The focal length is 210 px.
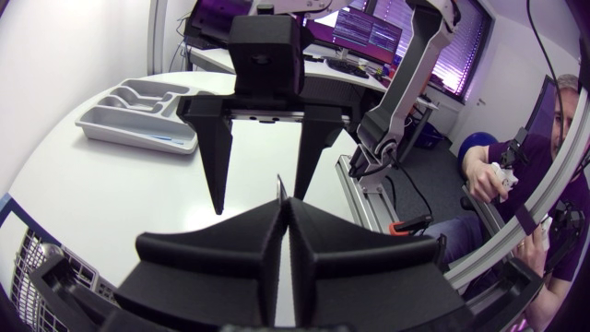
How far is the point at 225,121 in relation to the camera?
0.168 m

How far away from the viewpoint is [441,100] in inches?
95.95

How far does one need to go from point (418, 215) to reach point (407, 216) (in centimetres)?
14.1

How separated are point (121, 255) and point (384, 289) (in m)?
0.351

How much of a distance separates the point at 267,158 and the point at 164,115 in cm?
28.7

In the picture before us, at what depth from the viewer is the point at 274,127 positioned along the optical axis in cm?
58.1

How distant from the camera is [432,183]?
1.771m

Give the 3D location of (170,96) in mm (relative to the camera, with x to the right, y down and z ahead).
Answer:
(-335, -155, 521)

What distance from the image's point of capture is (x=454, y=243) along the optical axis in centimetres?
47.6

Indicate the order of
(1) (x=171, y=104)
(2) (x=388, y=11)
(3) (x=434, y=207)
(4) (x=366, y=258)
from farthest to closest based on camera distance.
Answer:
(2) (x=388, y=11), (3) (x=434, y=207), (1) (x=171, y=104), (4) (x=366, y=258)

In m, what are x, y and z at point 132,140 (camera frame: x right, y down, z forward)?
(-0.343, -0.022, 0.373)

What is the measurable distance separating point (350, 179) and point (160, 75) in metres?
0.825

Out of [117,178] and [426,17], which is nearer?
[426,17]

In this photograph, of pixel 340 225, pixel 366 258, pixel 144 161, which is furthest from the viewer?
pixel 144 161

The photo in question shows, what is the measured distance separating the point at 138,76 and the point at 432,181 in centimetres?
265.6

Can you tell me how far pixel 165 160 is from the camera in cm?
39.1

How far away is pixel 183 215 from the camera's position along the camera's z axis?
30.9cm

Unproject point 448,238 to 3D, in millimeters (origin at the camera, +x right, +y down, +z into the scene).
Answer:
(544, 296, 497)

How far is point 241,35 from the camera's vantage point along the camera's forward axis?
11.7 cm

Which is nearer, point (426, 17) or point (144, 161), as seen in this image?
point (426, 17)

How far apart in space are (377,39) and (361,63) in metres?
0.318

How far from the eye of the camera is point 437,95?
2.387 m

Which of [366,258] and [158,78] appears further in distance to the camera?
[158,78]
